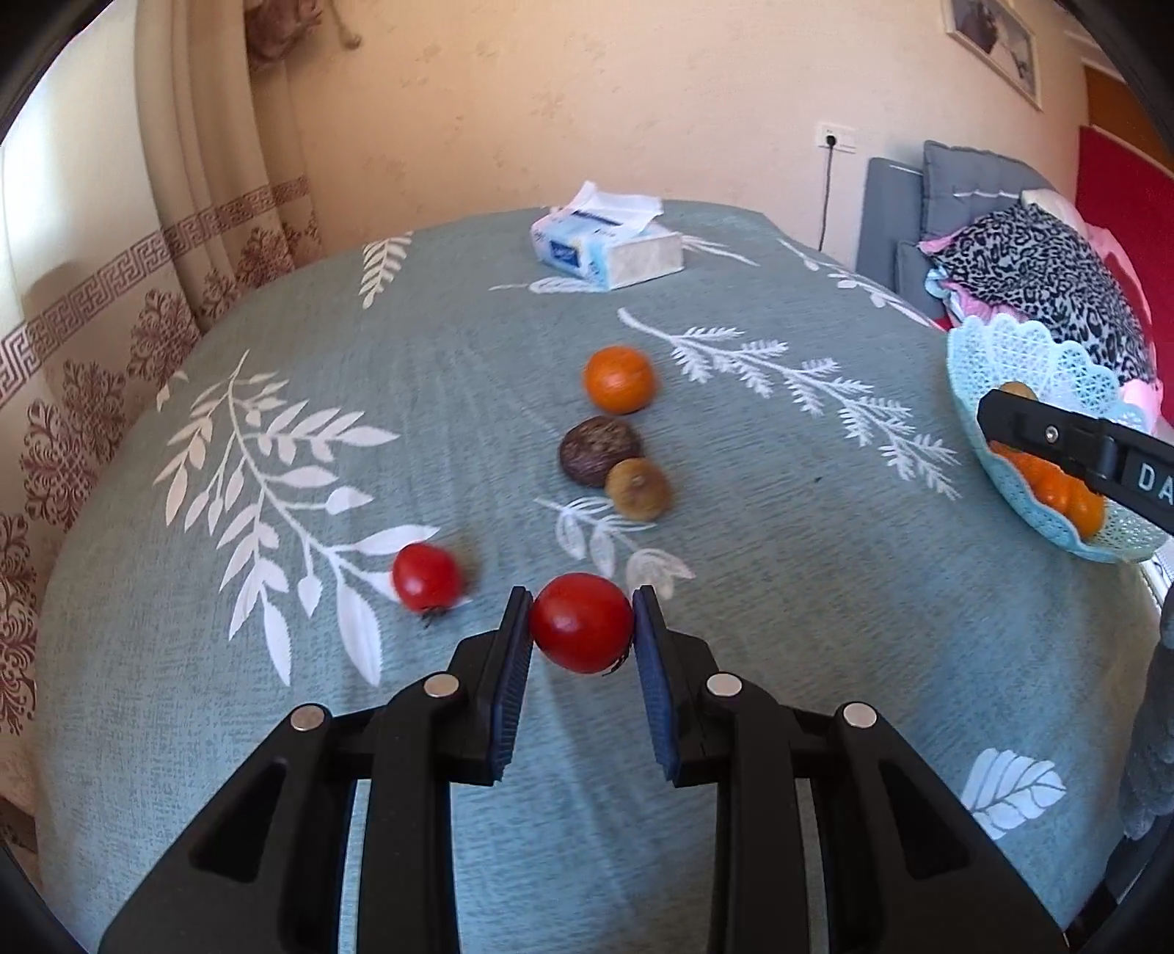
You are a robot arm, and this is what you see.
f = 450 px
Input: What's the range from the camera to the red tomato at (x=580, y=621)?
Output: 10.5 cm
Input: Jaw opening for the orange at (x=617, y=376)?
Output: 3.9 cm
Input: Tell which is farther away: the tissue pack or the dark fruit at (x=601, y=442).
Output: The tissue pack
